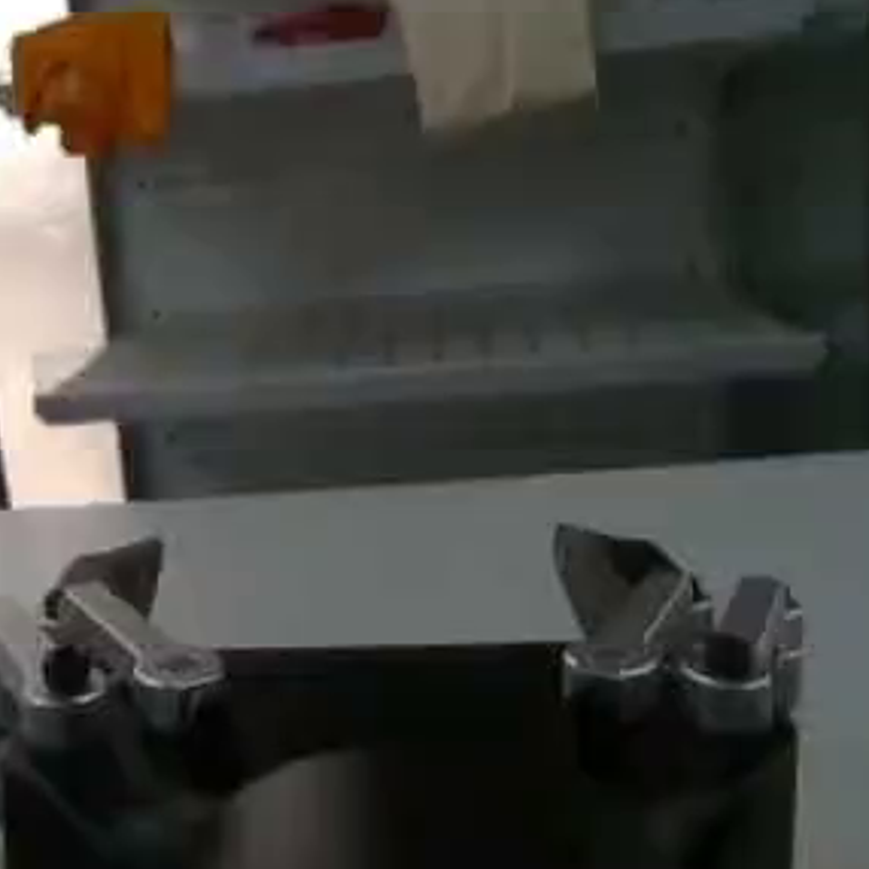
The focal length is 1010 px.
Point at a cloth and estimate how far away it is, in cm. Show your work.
Location: (493, 22)
Edges: (409, 61), (590, 22)
Span in the image = √((590 − 409)² + (61 − 22)²) = 185 px
Actual span ≈ 19.4 cm
Depth = focal length × actual span ÷ span in the image = 1010 × 19.4 ÷ 185 = 105.9 cm
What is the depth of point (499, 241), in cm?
148.4
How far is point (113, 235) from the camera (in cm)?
154.2
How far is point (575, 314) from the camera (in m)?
1.310
